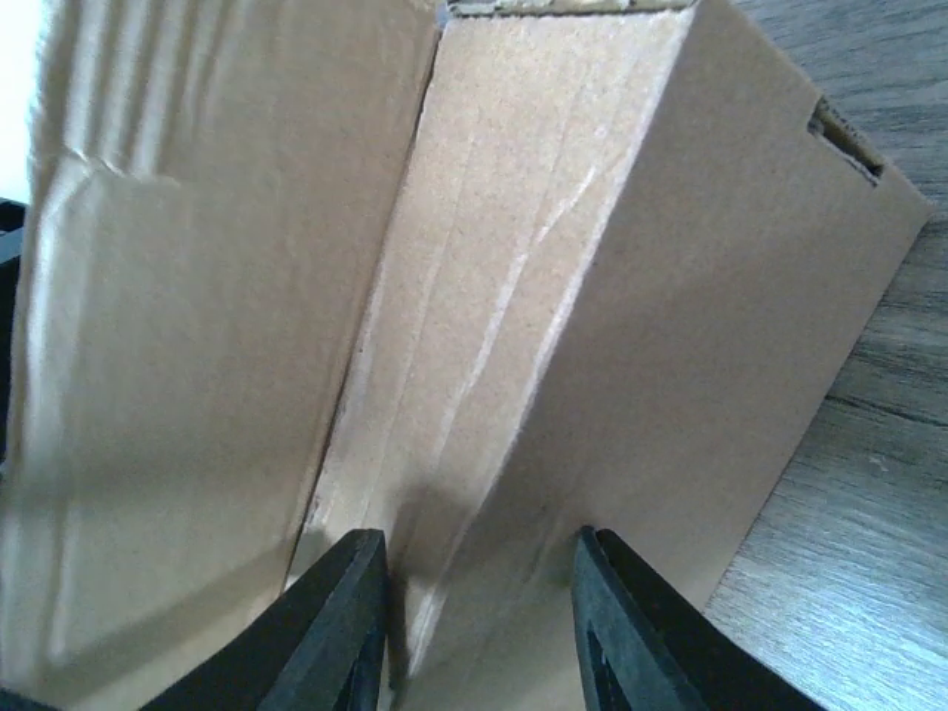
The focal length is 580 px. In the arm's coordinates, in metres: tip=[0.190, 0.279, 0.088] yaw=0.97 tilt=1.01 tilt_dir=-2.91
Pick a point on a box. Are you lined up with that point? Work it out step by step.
Box: pixel (489, 296)
Spot straight below the gripper: (480, 564)
Gap right in the image ≈ 0.020 m
Gap up in the image ≈ 0.038 m
Image right, in the arm's axes = (cos(yaw), sin(yaw)) = (cos(0.97), sin(0.97)) = (0.565, 0.825)
Image up, in the arm's axes = (-sin(yaw), cos(yaw)) = (-0.825, 0.565)
Move = gap right × image right + gap up × image up = 0.020 × (0.565, 0.825) + 0.038 × (-0.825, 0.565) = (-0.020, 0.038) m
Target = tip + move = (0.190, 0.279) + (-0.020, 0.038) = (0.170, 0.317) m
Length of the move = √((-0.020)² + 0.038²) = 0.043 m
Lined up (within 0.02 m)? 0.043 ≥ 0.02, so no
